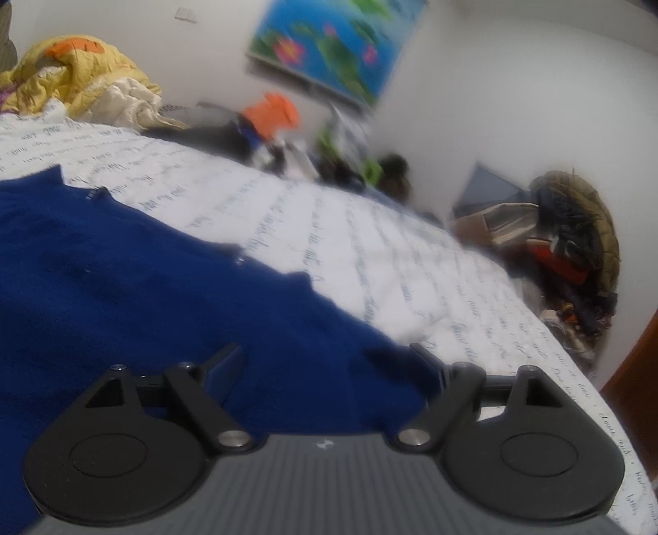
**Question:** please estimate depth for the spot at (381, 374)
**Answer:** 7.5 in

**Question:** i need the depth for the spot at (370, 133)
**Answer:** 99.9 in

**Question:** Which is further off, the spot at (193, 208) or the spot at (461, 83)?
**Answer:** the spot at (461, 83)

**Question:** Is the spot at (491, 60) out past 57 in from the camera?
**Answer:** yes

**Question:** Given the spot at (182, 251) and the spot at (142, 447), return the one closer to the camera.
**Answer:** the spot at (142, 447)

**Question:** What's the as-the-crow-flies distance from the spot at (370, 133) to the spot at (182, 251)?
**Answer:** 105.1 in

